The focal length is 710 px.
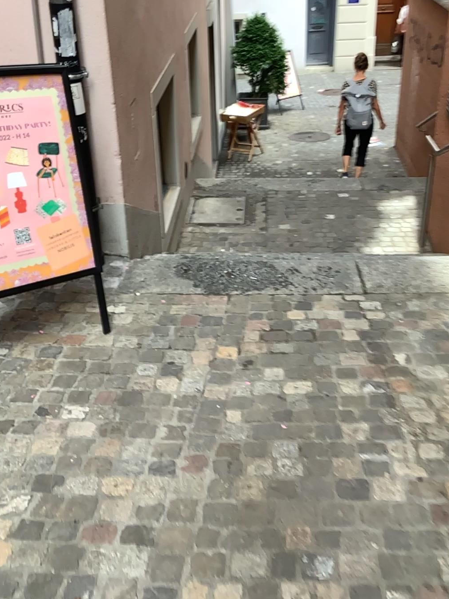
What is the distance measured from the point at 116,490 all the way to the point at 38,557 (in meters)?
0.31

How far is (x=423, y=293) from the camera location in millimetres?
3496

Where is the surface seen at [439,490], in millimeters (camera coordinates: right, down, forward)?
(652, 577, 2188)

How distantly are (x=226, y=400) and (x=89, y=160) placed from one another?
4.33ft

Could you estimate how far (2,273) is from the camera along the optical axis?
2.86m

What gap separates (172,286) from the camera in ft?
12.0

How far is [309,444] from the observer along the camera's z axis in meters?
2.43

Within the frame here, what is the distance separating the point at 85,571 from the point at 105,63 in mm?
2329

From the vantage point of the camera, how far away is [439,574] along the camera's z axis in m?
1.90

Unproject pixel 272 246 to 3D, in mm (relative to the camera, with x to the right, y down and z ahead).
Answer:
(307, -334, 4521)

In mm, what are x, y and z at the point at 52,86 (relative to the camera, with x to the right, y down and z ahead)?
(-710, -877, 2922)

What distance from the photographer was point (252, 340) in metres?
3.12

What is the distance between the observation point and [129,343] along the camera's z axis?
10.1 feet

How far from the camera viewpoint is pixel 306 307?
3412mm

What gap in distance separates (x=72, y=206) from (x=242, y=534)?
1593mm

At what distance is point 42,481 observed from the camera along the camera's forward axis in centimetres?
228

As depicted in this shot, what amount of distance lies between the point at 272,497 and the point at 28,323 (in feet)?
5.01

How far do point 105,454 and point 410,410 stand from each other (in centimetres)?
107
